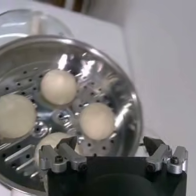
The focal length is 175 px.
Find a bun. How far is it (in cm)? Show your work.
Position in the image: (58, 85)
Edges: (40, 84), (76, 90)
Span in the image = √((76 - 40)² + (90 - 84)²) = 36 px
Real span ≈ 7.3 cm
Depth = focal length · real span / span in the image = 175 · 7.3 / 36 = 35.5 cm
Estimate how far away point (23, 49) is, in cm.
34.1
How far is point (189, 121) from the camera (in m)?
0.43
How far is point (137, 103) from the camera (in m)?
0.35
